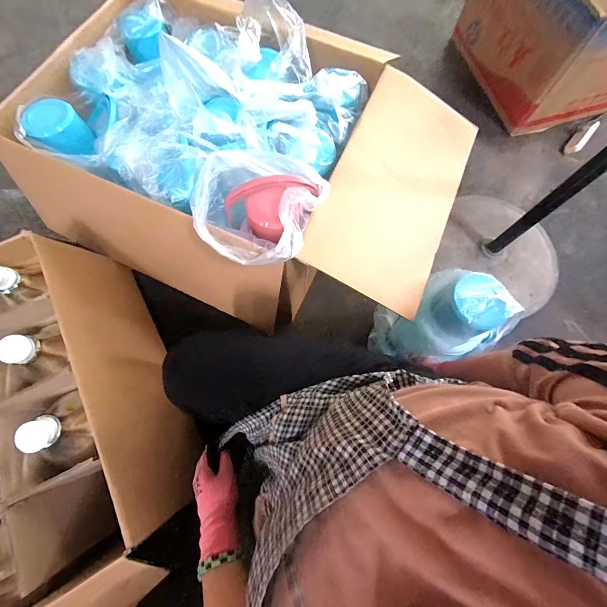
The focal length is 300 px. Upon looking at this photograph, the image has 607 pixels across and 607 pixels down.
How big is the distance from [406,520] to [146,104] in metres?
0.738

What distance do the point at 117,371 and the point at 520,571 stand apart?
607 mm

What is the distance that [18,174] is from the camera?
60.4cm

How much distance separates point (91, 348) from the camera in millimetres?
534

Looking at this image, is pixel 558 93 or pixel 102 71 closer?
pixel 102 71

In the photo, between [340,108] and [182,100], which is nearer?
[182,100]

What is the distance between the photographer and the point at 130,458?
1.590 feet

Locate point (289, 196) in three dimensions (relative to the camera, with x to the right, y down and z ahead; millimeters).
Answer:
(-22, -166, 460)

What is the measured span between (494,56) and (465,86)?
4.17 inches

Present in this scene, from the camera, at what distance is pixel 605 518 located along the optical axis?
0.124m

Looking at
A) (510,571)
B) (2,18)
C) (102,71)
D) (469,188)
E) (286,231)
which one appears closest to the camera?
(510,571)

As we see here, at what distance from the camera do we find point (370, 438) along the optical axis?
23.5cm

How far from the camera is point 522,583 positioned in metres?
0.139

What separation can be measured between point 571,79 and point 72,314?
1.610 m

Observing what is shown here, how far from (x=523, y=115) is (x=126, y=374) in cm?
147.6

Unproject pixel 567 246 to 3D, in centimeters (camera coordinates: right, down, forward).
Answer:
(87.4, -18.8, 98.2)

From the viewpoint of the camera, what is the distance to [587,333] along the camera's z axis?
0.875 m

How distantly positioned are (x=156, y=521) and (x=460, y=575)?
0.482 m

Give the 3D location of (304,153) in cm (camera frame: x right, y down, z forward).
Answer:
(0.1, -27.6, 54.6)

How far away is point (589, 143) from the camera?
1068mm

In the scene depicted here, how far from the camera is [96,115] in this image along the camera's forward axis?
2.149 ft

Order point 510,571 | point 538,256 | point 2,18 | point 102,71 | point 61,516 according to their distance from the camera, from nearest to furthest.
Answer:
point 510,571 < point 61,516 < point 102,71 < point 538,256 < point 2,18

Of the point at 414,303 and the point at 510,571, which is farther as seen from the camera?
the point at 414,303
